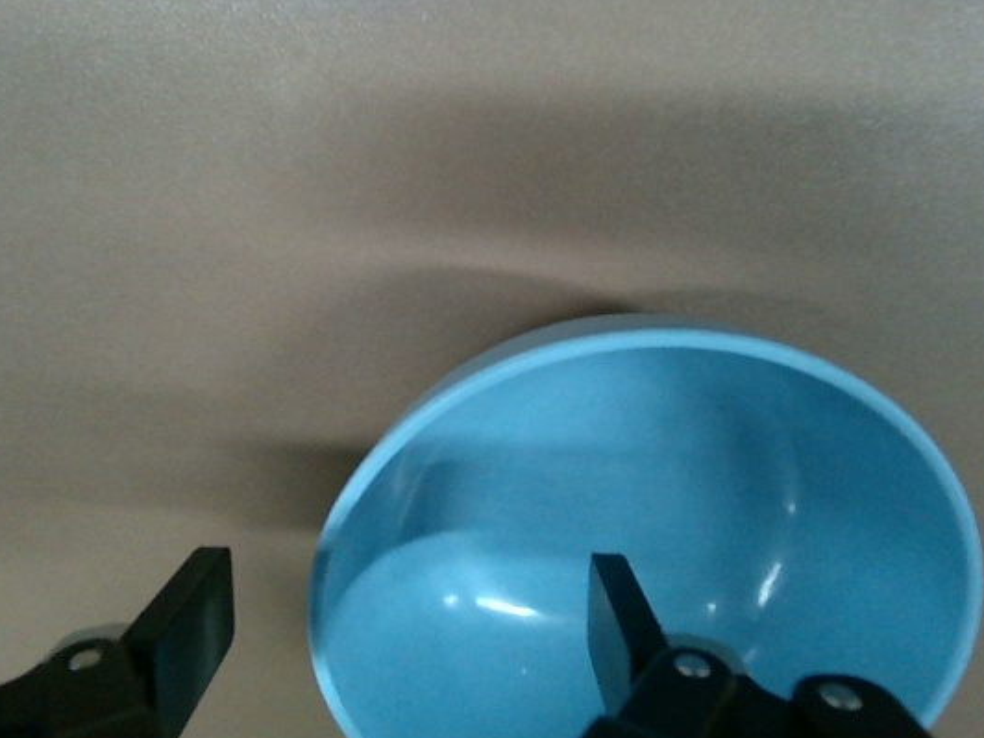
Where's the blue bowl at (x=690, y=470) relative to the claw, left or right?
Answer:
right
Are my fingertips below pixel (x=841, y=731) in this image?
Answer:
no
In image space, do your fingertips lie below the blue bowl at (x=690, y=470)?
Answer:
yes
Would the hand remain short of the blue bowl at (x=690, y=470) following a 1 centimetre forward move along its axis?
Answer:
yes
